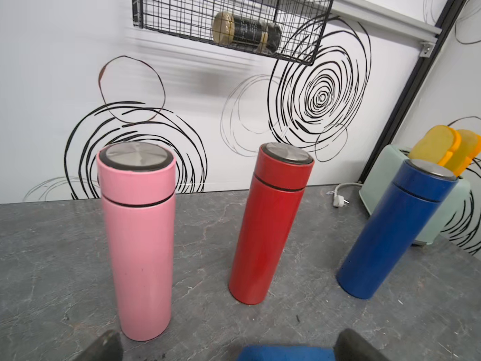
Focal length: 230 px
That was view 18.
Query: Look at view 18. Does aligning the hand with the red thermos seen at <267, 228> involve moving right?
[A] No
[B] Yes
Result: [B]
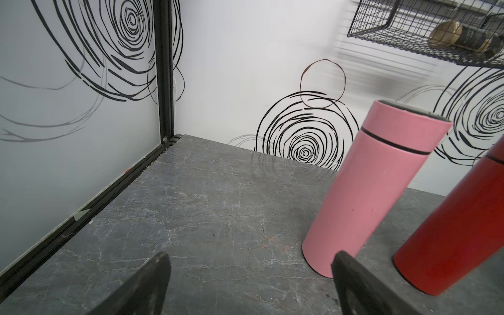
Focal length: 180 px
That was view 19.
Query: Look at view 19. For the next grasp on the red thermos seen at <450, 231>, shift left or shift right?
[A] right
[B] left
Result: [A]
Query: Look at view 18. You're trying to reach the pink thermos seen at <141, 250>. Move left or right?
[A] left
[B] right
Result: [A]
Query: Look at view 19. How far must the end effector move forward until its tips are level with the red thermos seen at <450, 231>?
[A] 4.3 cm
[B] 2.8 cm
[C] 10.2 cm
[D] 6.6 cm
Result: [C]
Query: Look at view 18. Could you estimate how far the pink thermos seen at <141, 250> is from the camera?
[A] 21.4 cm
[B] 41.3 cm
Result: [A]
